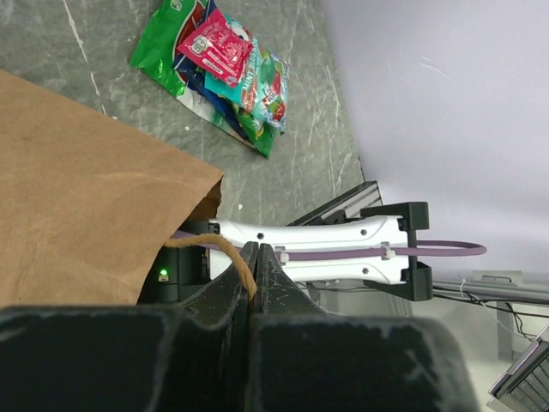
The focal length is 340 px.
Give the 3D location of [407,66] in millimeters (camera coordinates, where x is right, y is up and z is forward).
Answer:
(314, 331, 778)

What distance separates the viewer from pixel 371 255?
29.4 centimetres

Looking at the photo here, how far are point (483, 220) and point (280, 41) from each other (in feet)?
2.02

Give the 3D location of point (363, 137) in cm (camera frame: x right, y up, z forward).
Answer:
(24.5, 19.3, 91.6)

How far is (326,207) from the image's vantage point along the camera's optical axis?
2.540ft

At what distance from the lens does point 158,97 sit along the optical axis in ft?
1.65

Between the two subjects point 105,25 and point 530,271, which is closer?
point 105,25

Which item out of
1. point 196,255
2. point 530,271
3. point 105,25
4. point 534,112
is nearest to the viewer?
point 196,255

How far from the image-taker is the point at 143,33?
1.541 feet

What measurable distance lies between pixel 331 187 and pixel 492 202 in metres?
0.37

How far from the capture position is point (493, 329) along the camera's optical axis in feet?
2.68

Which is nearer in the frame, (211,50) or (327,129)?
(211,50)

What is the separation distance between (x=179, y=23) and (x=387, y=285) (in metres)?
0.46

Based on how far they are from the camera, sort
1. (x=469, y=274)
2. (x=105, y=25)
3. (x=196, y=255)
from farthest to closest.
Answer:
(x=469, y=274)
(x=105, y=25)
(x=196, y=255)

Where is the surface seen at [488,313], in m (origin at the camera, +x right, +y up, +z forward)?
(0.574, -0.281, 0.887)

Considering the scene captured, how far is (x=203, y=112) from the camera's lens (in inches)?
21.61

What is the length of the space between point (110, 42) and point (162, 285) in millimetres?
377

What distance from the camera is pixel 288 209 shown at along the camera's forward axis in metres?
0.68

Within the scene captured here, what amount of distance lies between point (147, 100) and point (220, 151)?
142 millimetres

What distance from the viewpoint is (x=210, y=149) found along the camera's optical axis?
560mm

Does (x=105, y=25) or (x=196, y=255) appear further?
(x=105, y=25)

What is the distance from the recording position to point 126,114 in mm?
467

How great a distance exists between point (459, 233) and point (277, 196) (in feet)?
1.62
